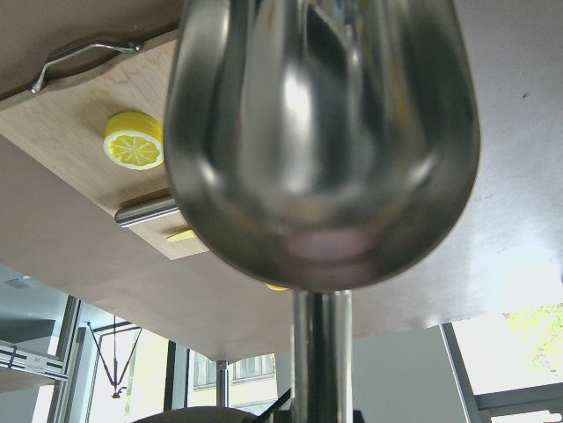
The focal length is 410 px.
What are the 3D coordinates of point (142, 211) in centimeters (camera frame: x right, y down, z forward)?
(-16.8, 0.2, 49.0)

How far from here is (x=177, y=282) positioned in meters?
0.740

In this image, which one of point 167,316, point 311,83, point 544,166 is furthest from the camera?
point 167,316

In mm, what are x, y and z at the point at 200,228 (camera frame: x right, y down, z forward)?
(-20, 4, 99)

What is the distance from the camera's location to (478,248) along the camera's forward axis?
28.56 inches

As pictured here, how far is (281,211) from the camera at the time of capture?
0.274 ft

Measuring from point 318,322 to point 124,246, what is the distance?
0.580 meters

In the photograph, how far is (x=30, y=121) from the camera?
0.385 meters

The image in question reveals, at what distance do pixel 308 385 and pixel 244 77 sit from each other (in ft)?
0.237

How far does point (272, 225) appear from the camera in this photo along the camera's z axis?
0.086 metres

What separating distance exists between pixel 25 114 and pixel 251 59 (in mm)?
385

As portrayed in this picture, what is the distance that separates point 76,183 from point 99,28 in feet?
0.644

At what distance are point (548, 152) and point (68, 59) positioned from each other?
0.555m

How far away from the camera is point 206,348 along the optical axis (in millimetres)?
1091

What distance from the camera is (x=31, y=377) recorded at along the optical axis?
1293 millimetres

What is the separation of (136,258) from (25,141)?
290 mm

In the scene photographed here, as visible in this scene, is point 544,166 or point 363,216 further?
point 544,166

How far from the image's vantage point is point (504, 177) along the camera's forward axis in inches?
21.83

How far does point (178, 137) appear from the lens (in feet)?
0.296

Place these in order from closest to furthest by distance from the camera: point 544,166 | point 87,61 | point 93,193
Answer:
point 87,61 < point 93,193 < point 544,166

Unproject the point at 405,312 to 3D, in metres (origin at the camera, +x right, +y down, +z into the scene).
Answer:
(0.294, 0.245, 0.975)

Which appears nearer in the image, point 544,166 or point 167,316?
point 544,166

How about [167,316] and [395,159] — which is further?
[167,316]
